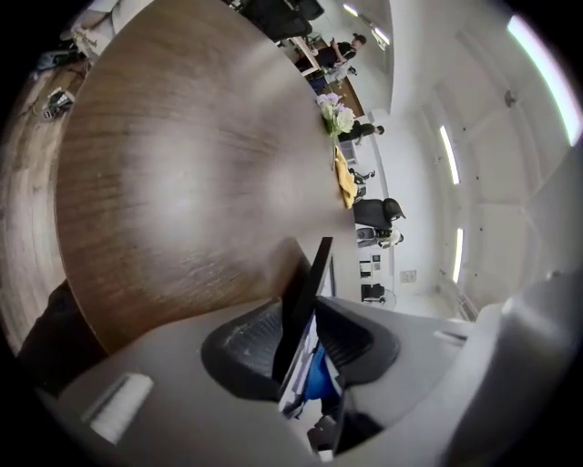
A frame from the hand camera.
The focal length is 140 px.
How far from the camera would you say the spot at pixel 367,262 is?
About 3717 millimeters.
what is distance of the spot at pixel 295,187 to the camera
About 176 millimeters.
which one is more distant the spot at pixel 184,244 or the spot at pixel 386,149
The spot at pixel 386,149.
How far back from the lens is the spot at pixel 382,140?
About 3269 millimeters.
